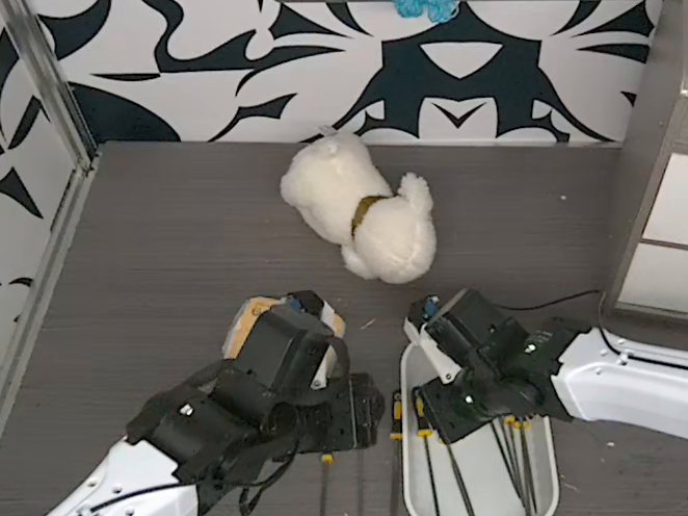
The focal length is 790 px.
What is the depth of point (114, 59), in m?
1.136
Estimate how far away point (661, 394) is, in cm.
57.4
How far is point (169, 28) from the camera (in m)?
1.098
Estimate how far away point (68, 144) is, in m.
1.214
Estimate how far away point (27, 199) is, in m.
1.112
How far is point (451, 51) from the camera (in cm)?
114.0
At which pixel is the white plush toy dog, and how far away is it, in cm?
(387, 234), 101.7 cm
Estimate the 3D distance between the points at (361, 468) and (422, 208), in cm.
33.3
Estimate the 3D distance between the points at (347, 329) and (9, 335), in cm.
47.2
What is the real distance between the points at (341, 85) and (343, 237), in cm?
26.6
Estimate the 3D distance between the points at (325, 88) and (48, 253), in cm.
47.5
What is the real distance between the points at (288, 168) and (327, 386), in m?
0.429
